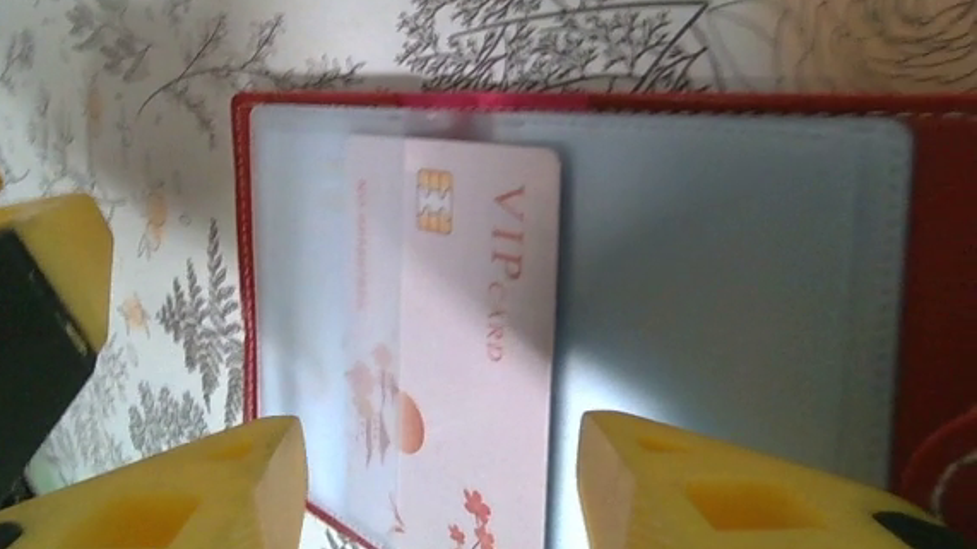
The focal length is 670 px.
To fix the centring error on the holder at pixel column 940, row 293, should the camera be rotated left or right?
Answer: Right
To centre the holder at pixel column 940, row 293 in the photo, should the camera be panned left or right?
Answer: Right
